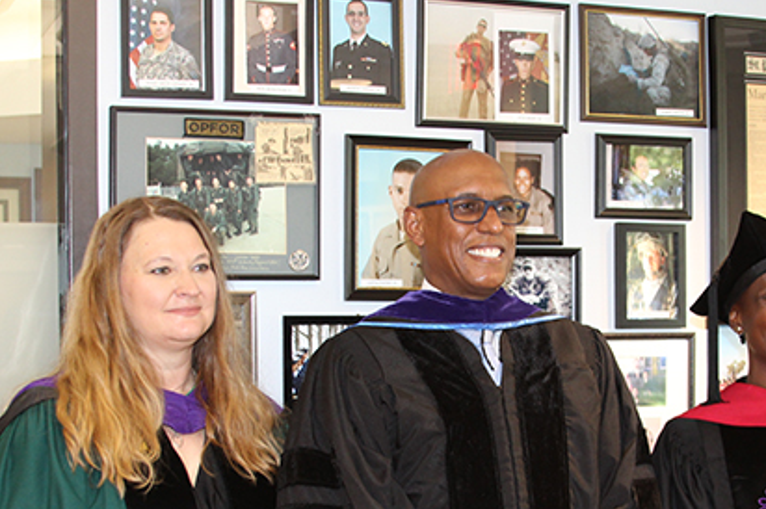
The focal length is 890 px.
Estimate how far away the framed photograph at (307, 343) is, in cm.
269.7
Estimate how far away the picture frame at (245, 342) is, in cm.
267.0
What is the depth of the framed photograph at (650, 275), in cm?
296.3
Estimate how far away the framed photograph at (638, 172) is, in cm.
295.5
